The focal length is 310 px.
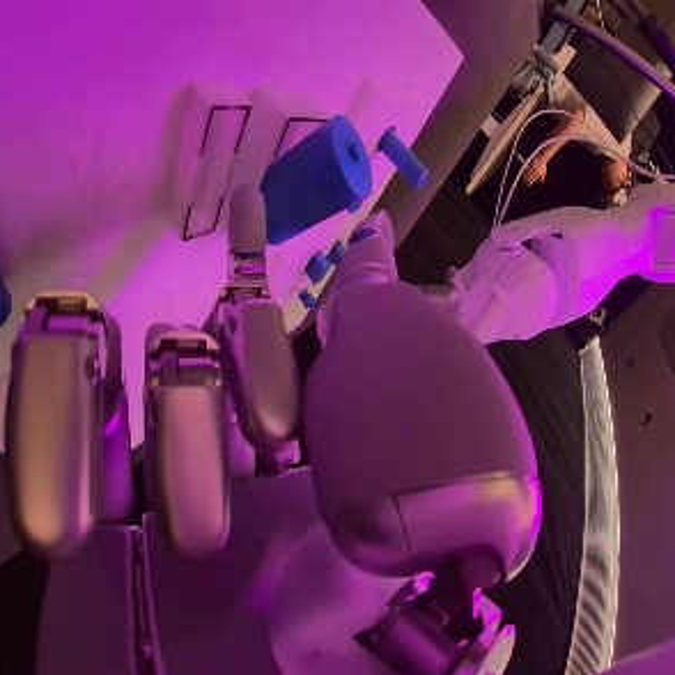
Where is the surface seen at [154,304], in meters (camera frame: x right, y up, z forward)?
(-0.104, 0.014, 0.157)

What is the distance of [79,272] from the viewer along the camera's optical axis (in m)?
0.097

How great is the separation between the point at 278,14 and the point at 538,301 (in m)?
0.347

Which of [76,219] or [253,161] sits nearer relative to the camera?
[76,219]

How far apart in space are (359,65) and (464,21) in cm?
15.2

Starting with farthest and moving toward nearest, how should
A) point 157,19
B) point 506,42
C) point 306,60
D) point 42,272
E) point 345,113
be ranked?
point 506,42 > point 345,113 > point 306,60 > point 42,272 > point 157,19

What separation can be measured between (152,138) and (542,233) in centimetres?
40.7

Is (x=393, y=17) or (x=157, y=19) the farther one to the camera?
(x=393, y=17)

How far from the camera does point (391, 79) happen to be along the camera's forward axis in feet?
0.589

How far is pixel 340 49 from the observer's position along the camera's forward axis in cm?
12.6

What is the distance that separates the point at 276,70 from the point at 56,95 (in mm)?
87

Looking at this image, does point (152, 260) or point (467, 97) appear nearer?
point (152, 260)

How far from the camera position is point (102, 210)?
0.294 ft

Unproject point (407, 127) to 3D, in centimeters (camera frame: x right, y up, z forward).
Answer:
(6.8, 15.3, 25.5)

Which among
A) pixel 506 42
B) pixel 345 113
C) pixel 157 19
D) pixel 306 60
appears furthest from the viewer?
pixel 506 42

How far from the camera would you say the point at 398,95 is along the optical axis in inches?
7.93

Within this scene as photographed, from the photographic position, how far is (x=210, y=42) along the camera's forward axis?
0.078 m

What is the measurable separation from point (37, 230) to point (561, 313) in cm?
47.6

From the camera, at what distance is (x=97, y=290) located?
0.369 feet

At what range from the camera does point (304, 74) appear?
4.80 inches

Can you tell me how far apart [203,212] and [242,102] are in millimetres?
44

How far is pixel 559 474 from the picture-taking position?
5.034ft

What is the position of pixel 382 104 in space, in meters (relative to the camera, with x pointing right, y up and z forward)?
(0.035, 0.130, 0.192)
